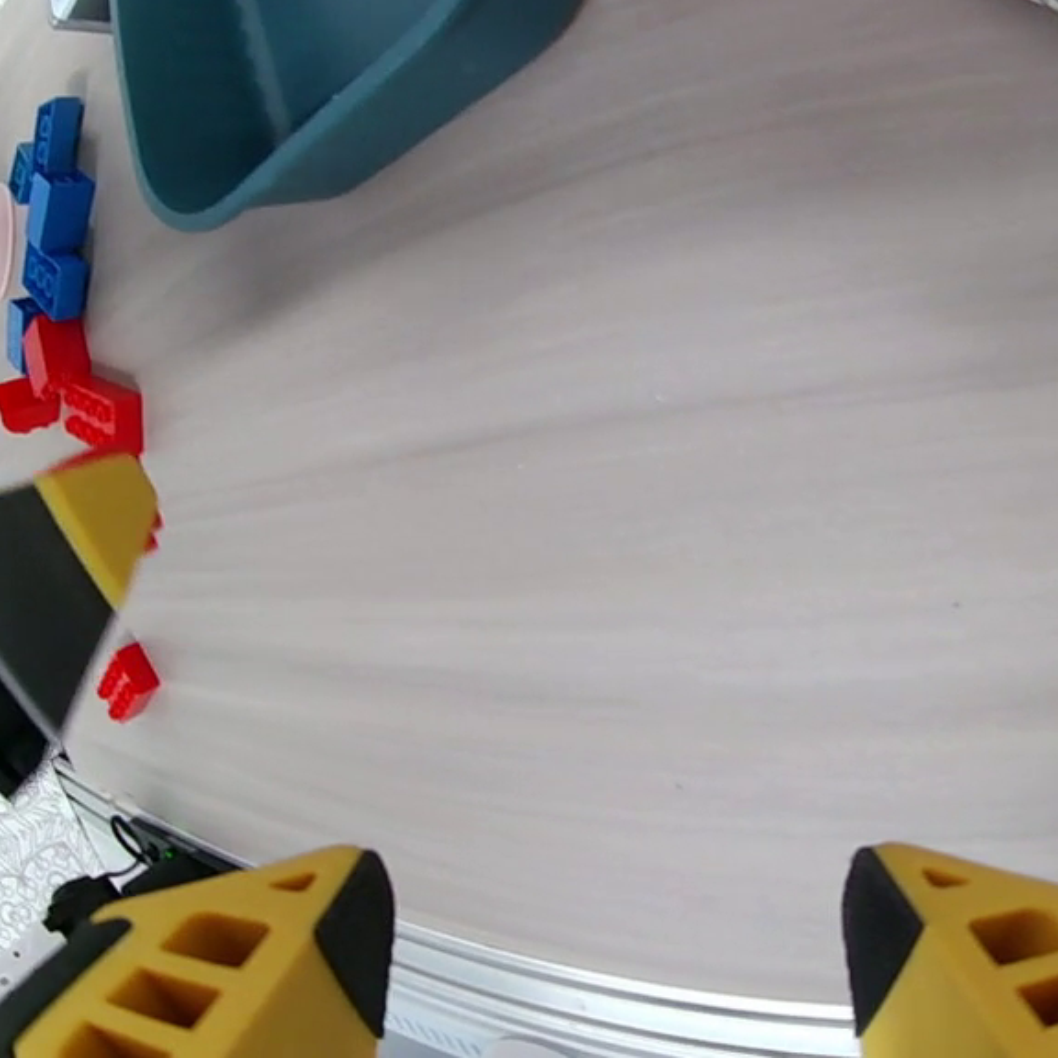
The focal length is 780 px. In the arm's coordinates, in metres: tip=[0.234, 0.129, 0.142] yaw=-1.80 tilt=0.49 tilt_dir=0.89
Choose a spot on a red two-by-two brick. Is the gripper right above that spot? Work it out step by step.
Red two-by-two brick: pixel (56, 353)
Going straight down, the gripper lands at: (847, 570)
Error right in the picture ≈ -0.401 m
Error up in the picture ≈ 0.067 m
Picture right, in the arm's axes = (cos(yaw), sin(yaw)) = (cos(-1.80), sin(-1.80)) = (-0.227, -0.974)
Picture up, in the arm's axes = (-sin(yaw), cos(yaw)) = (0.974, -0.227)
Move = error right * picture right + error up * picture up = -0.401 * (-0.227, -0.974) + 0.067 * (0.974, -0.227) = (0.156, 0.375) m
New position = tip + move = (0.234, 0.129) + (0.156, 0.375) = (0.390, 0.504) m
Distance to move = sqrt(0.156^2 + 0.375^2) = 0.406 m
Lined up (within 0.02 m)? 0.406 >= 0.02, so no
